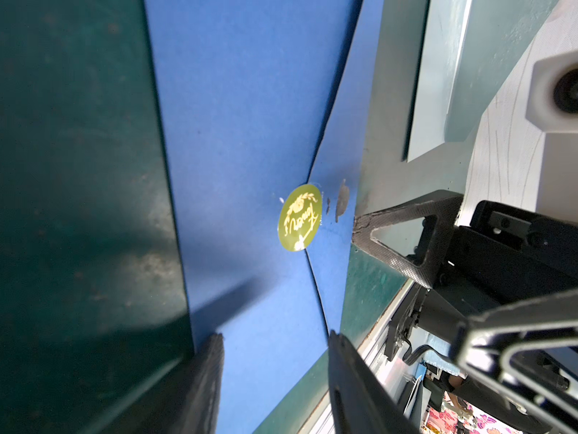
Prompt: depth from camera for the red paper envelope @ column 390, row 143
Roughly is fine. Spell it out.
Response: not found

